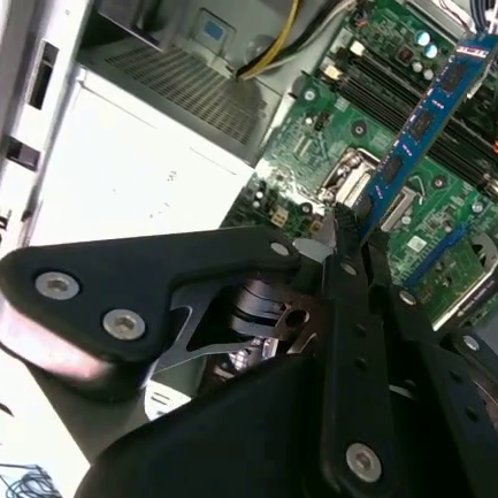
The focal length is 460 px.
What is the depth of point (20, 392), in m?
0.07
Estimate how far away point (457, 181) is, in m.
0.35
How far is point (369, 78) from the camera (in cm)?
30.9
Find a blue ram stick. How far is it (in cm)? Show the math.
Location: (466, 63)
Endpoints: (360, 225), (486, 34)
Apparent size = sqrt((486 - 360)**2 + (225 - 34)**2) = 229 px
Actual size ~ 7.2 cm
Depth = focal length * actual size / apparent size = 460 * 7.2 / 229 = 14.5 cm
